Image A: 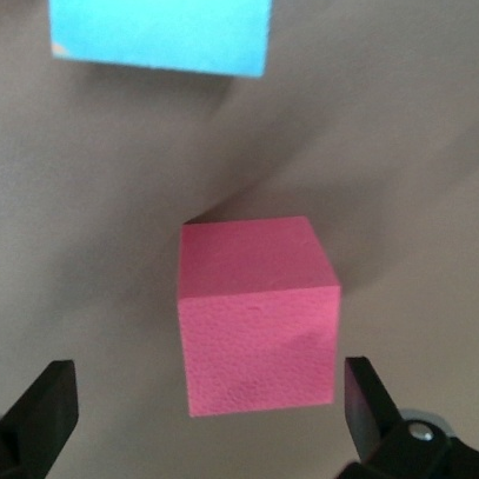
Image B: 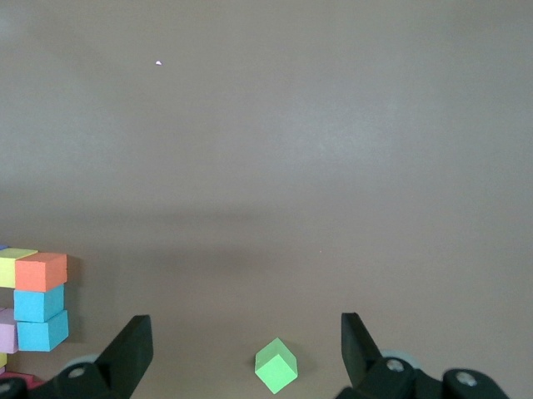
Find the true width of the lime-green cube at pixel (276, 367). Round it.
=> roughly 8 centimeters
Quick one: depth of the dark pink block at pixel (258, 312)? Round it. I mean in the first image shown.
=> roughly 17 centimeters
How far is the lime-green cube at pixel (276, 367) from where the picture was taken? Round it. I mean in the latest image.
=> roughly 61 centimeters
